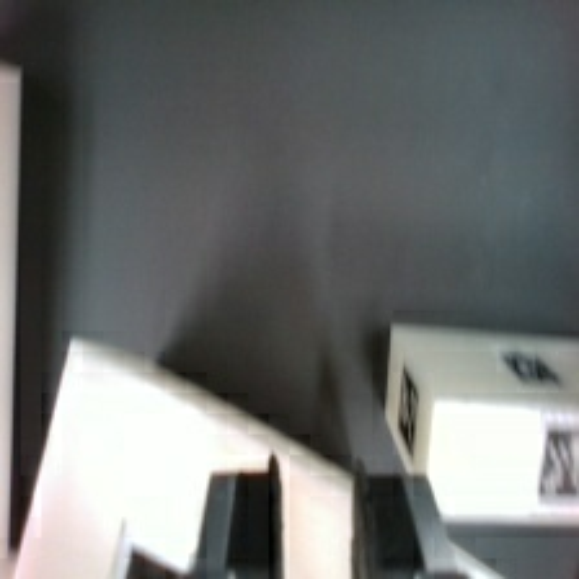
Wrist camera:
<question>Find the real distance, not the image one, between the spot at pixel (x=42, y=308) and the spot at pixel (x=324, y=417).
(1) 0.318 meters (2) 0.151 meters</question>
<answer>(2)</answer>
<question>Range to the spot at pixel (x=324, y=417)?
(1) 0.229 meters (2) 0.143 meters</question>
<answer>(1)</answer>
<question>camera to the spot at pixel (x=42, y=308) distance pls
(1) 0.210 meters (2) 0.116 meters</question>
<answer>(1)</answer>
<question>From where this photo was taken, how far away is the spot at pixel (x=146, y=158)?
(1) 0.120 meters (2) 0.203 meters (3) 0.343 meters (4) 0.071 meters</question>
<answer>(2)</answer>
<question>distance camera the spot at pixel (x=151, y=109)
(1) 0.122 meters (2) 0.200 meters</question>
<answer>(2)</answer>
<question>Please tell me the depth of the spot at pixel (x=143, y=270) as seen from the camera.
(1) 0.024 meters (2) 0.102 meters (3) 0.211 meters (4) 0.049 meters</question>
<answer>(3)</answer>
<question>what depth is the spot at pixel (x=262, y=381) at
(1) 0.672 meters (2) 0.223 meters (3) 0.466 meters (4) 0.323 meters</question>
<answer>(2)</answer>
